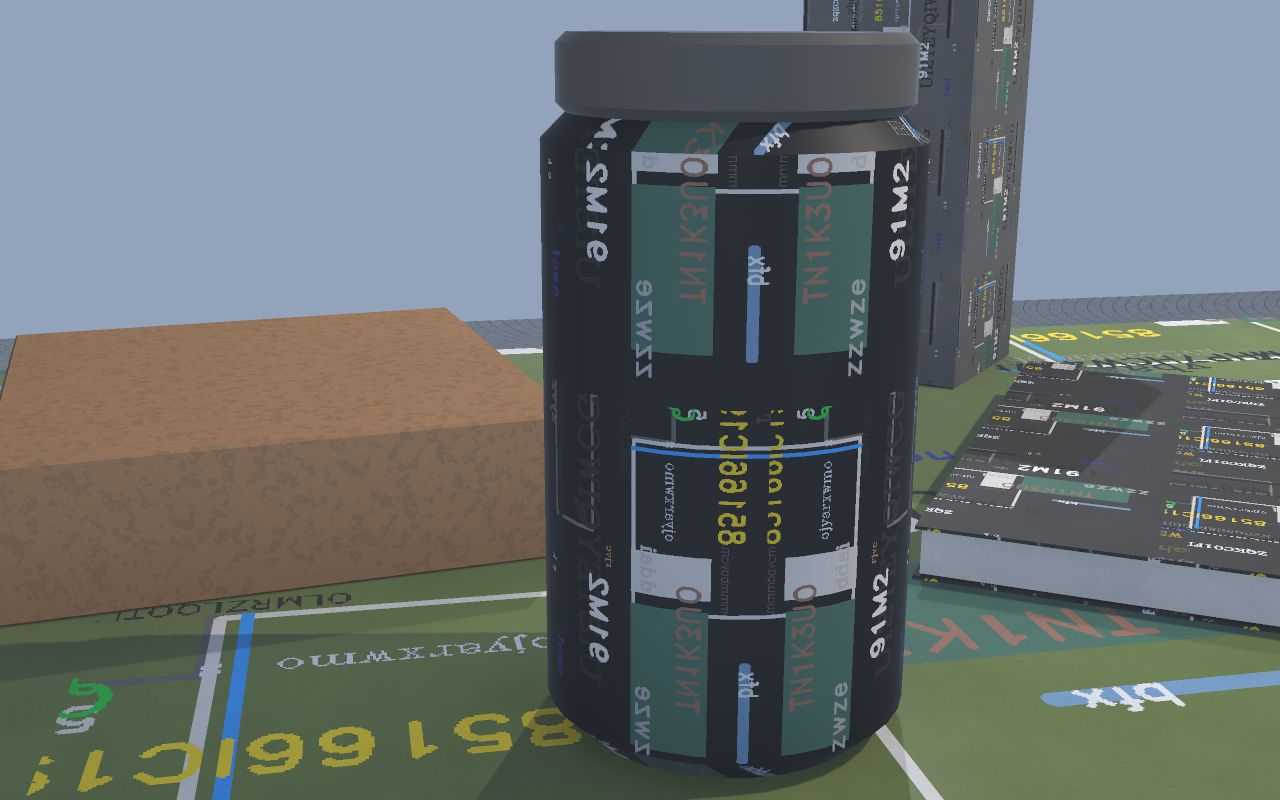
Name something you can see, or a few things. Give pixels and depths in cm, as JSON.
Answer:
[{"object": "jar", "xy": [731, 390], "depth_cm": 25.1}]

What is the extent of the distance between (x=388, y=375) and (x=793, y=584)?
0.20 m

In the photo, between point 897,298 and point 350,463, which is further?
point 350,463

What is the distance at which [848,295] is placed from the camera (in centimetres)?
25.1

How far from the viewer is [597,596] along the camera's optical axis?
0.27m

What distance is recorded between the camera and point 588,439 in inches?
10.47

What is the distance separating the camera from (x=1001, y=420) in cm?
47.3

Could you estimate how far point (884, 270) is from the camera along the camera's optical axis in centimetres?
25.6

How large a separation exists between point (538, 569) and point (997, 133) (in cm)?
30.1

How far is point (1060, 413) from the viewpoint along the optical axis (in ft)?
1.58

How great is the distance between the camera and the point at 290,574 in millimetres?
366

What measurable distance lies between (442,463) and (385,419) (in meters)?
0.02

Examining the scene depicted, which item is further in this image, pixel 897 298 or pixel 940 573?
pixel 940 573

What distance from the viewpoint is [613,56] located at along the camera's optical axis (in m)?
0.25

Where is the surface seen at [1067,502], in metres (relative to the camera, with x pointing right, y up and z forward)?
(0.118, -0.028, 0.392)

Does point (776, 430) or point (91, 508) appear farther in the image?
point (91, 508)

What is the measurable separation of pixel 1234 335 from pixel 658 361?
19.97 inches

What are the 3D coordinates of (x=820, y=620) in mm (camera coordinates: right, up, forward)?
(34, -41, 266)
